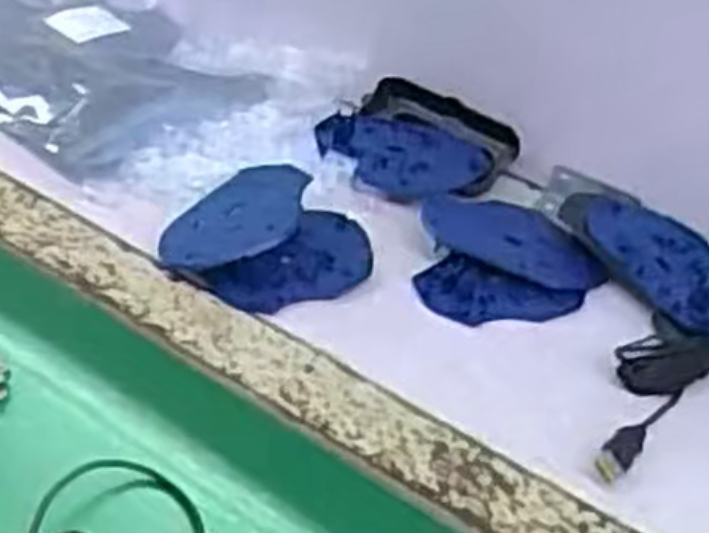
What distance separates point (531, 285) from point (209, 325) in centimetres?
19.5

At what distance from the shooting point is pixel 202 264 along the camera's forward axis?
0.65 m

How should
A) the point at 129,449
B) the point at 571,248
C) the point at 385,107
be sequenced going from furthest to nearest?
1. the point at 385,107
2. the point at 571,248
3. the point at 129,449

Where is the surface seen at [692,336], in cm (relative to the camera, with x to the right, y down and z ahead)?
(18.9, 3.9, 67.9)

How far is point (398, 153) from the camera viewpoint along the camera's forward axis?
2.567ft

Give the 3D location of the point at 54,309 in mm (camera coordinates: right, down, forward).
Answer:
(-162, 23, 618)

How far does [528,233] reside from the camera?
72.6cm

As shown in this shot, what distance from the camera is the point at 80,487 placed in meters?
0.52

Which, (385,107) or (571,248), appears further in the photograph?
(385,107)

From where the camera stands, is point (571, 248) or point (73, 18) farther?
point (73, 18)

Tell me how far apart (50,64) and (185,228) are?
0.22 meters

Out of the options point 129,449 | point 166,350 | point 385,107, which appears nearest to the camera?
point 129,449

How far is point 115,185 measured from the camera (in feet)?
2.35

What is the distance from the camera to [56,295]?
628mm

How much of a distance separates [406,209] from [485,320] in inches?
4.65

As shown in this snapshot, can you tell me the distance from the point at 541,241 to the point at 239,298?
19.5cm

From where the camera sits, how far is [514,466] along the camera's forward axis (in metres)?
0.57

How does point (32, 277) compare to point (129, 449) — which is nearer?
point (129, 449)

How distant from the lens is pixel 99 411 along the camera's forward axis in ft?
1.82

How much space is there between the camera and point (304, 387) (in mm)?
589

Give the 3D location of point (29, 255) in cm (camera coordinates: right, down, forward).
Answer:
(-18.7, -0.6, 65.3)

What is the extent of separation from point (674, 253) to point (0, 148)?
43.3 cm

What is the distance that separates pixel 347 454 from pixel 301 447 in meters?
0.02
